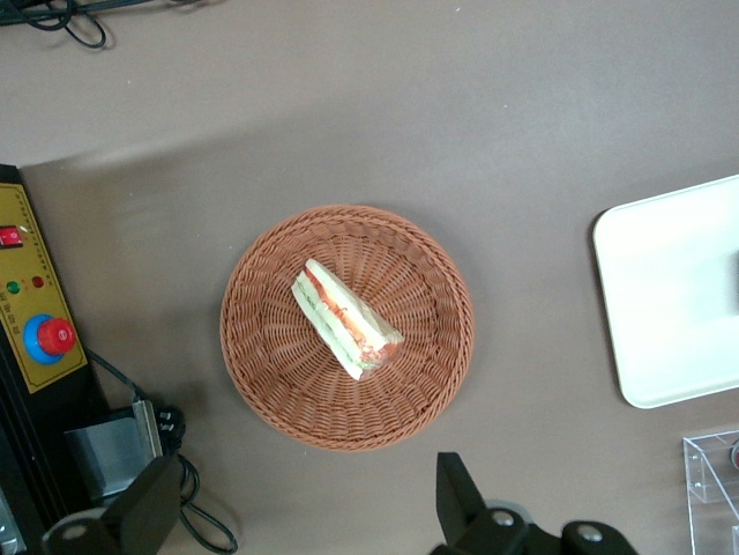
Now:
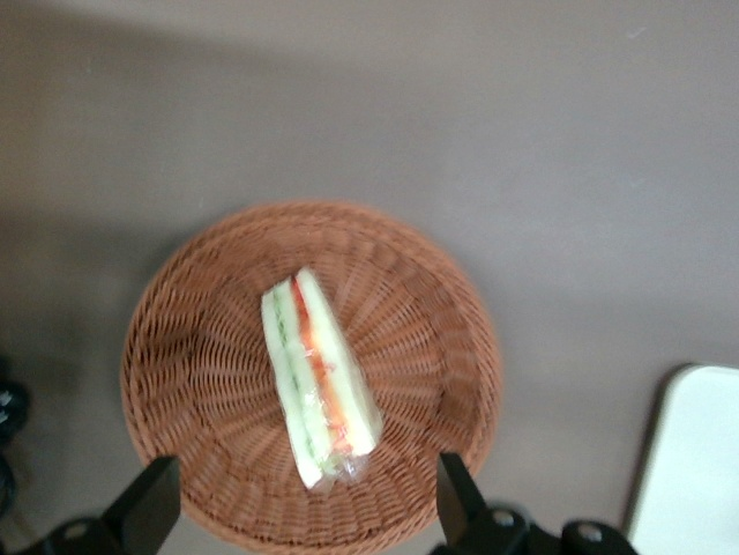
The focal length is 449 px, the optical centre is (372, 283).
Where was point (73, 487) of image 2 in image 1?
[230, 459]
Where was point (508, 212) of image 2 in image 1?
[428, 164]
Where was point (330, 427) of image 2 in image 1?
[357, 341]
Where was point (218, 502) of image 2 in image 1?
[320, 428]
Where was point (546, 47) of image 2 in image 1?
[404, 45]
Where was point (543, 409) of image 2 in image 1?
[513, 286]
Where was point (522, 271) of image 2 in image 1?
[455, 199]
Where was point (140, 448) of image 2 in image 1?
[258, 411]
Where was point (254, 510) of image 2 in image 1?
[345, 426]
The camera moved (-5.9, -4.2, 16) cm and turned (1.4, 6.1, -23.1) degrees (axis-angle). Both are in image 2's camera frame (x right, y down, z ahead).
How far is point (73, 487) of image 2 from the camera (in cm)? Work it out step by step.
In image 1: (230, 459)
Lens distortion: small
With the camera's turn undone = (230, 459) rotated by (-1.4, -6.1, 23.1) degrees = (111, 396)
Disparity in y = 396 - 487 = -91 px
Pixels from centre = 396 - 283 = 113 px
Depth = (focal length * move down - pixels from centre * move ahead) / disparity = (449 * (-4.2) - 113 * 16) / (-91) = (-1885.8 - 1808) / (-91) = -3693.8 / (-91) = 40.6 cm
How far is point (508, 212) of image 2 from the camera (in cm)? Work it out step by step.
In image 1: (428, 164)
Lens distortion: small
With the camera's turn undone = (428, 164) rotated by (-1.4, -6.1, 23.1) degrees = (420, 198)
Disparity in x = 420 - 508 = -88 px
Pixels from centre = 420 - 372 = 48 px
Depth = (focal length * move right - pixels from centre * move ahead) / disparity = (449 * (-5.9) - 48 * 16) / (-88) = (-2649.1 - 768) / (-88) = -3417.1 / (-88) = 38.8 cm
